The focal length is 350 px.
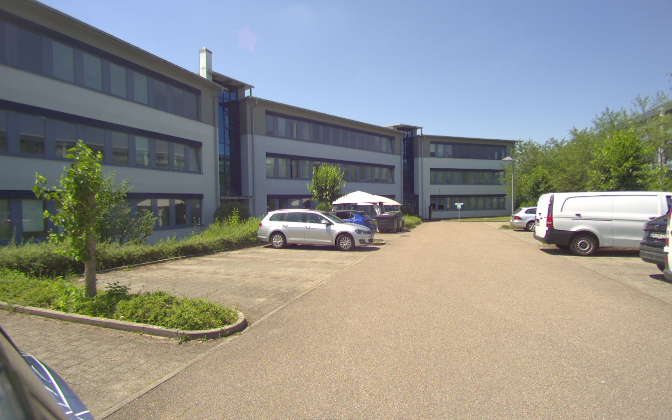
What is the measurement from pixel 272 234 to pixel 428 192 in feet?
106

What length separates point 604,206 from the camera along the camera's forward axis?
1013 centimetres

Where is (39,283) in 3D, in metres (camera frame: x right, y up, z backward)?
(-4.79, -1.19, -5.74)

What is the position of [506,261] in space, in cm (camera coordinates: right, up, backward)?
(474, -138, -943)

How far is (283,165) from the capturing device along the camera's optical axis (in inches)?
1122

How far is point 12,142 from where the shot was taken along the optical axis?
13.1 metres

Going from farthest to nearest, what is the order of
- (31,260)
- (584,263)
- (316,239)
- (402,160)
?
(402,160), (316,239), (584,263), (31,260)

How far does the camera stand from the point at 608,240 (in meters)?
10.1

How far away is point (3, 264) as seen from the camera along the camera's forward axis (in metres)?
6.33

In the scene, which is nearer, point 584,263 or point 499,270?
point 499,270

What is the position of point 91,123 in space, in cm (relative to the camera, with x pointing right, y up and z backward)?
(-1077, 375, -1569)

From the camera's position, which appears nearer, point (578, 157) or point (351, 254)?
point (351, 254)

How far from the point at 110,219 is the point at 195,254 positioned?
2553 mm

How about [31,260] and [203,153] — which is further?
[203,153]

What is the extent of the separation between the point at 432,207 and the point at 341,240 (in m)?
30.0

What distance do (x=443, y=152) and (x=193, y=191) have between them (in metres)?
31.8

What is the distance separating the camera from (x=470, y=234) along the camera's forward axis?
1885cm

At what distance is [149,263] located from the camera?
30.4 ft

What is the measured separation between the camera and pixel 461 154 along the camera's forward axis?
4413 cm

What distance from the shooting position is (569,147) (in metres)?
32.3

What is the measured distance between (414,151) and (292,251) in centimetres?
3320

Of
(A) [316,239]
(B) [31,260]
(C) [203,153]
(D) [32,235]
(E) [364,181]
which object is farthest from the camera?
(E) [364,181]

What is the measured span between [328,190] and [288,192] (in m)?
13.9
